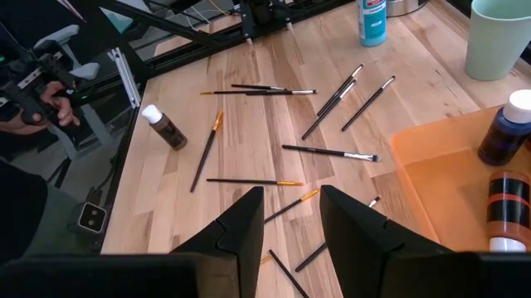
### Please say if the cap seen at (517, 108) is on the left or right of the tool.
That's right.

